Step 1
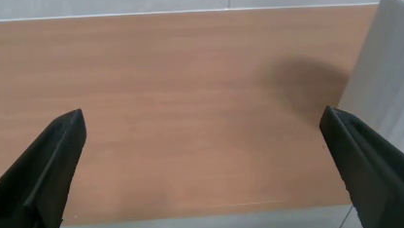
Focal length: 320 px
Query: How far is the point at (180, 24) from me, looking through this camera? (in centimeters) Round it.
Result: 63 cm
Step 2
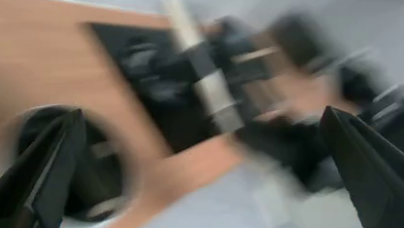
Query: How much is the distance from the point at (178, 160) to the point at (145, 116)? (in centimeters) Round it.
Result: 12 cm
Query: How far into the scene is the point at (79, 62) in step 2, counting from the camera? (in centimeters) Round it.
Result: 64 cm
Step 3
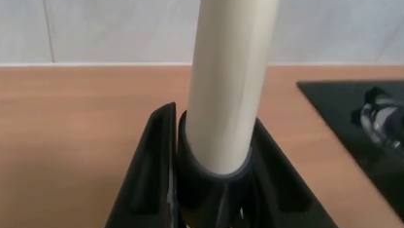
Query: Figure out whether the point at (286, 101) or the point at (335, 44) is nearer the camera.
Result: the point at (286, 101)
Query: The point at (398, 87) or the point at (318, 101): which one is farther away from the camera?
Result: the point at (398, 87)
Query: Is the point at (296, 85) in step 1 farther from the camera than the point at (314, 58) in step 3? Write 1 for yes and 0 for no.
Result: 0
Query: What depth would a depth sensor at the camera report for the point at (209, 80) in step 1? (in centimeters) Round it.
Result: 48 cm
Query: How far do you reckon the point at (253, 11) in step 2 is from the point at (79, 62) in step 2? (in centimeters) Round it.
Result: 111 cm
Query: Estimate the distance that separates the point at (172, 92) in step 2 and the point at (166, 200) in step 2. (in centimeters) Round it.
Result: 32 cm
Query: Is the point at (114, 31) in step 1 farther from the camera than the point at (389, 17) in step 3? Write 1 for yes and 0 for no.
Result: 0
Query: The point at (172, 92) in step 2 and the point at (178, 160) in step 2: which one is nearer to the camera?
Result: the point at (178, 160) in step 2
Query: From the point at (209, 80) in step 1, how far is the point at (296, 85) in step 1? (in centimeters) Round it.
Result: 13 cm
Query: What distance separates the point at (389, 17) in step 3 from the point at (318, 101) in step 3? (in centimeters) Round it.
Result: 27 cm
